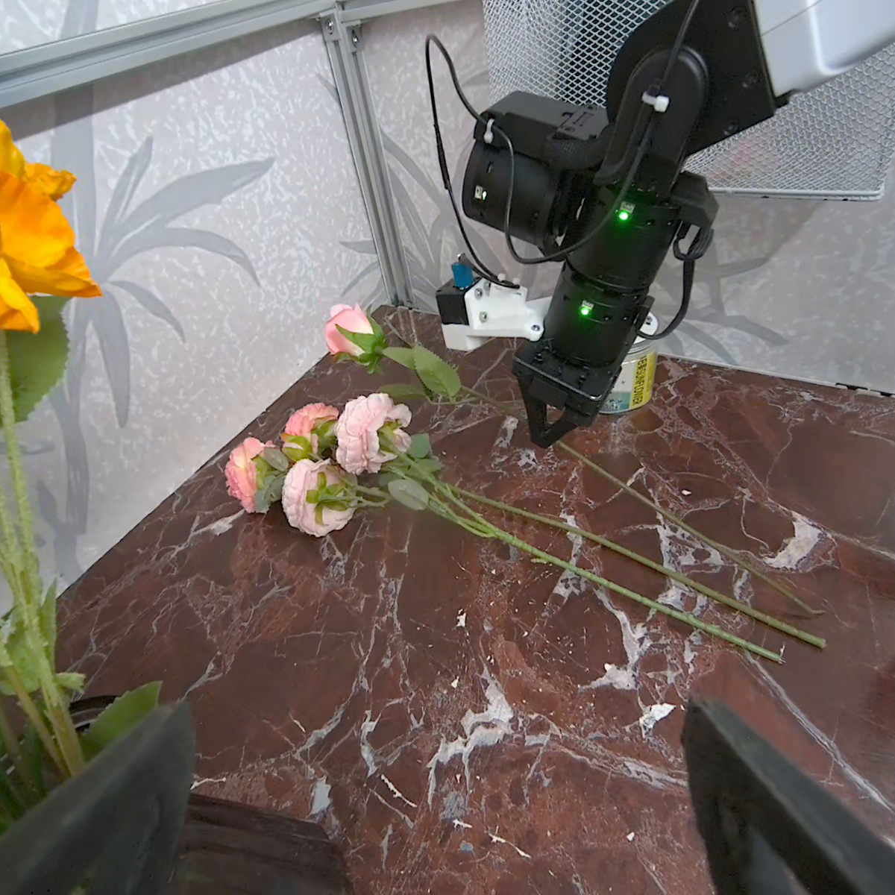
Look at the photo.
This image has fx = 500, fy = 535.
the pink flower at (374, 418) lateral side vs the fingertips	left
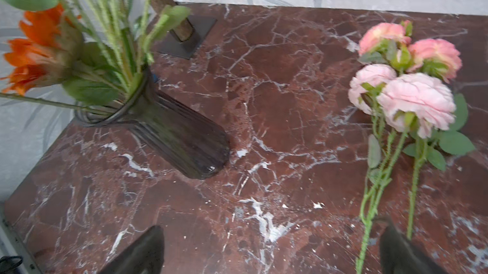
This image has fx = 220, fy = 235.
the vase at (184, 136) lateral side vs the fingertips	left
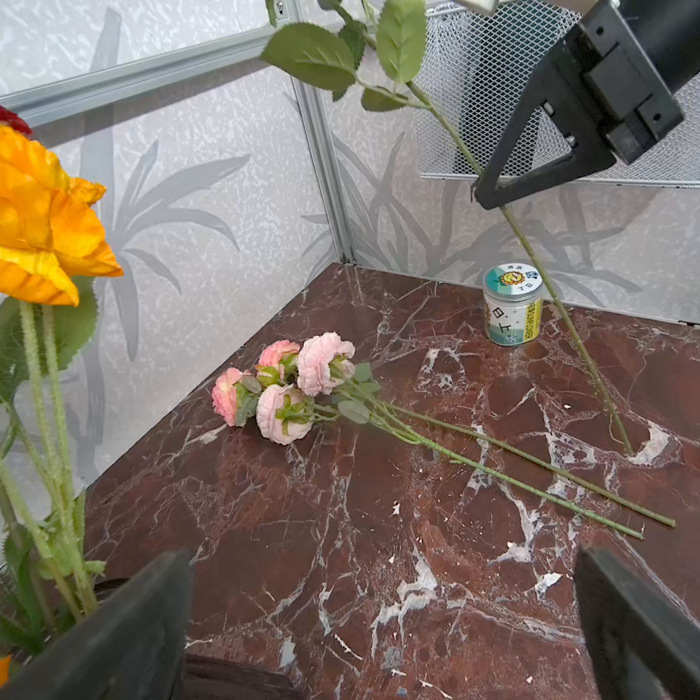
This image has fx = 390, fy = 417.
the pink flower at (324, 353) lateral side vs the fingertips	left
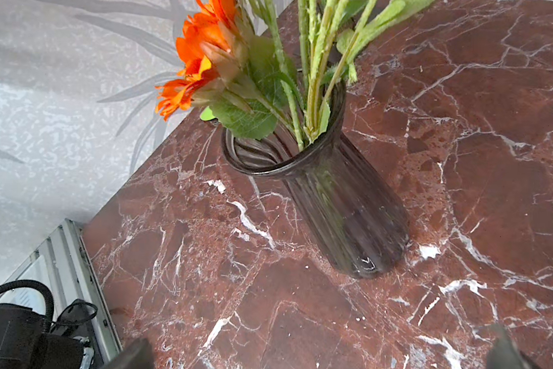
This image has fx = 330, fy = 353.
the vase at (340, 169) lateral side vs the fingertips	right
